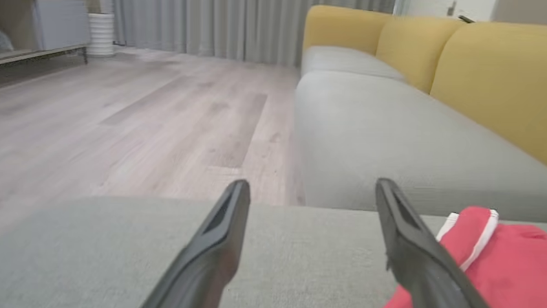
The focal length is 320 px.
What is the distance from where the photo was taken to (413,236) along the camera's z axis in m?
0.07

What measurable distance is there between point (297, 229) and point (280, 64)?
11.154 ft

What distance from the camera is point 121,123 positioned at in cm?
160.8

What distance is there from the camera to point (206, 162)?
1.31m

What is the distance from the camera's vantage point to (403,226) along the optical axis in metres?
0.08

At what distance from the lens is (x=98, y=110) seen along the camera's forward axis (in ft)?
5.72

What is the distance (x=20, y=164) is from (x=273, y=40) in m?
2.81

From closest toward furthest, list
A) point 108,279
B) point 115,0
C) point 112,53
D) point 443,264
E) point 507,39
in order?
point 443,264, point 108,279, point 507,39, point 112,53, point 115,0

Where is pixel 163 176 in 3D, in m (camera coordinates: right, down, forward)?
(-0.389, 0.084, 1.182)

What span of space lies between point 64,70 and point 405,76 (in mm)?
2356

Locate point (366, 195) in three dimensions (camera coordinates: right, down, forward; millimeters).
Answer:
(172, 78, 571)

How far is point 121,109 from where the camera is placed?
5.897 ft

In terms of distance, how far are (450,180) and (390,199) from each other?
0.59 meters

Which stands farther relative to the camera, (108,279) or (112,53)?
(112,53)

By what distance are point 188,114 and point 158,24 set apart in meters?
2.20

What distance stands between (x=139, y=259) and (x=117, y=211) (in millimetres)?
108

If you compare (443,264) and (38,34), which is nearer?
(443,264)

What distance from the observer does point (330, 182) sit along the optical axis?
667mm

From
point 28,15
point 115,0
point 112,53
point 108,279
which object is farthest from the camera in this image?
point 115,0

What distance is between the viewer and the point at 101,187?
1.09 metres

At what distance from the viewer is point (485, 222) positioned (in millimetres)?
349

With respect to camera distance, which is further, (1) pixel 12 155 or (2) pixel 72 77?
(2) pixel 72 77

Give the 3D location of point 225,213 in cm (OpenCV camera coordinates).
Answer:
(-1.4, 1.7, 9.2)
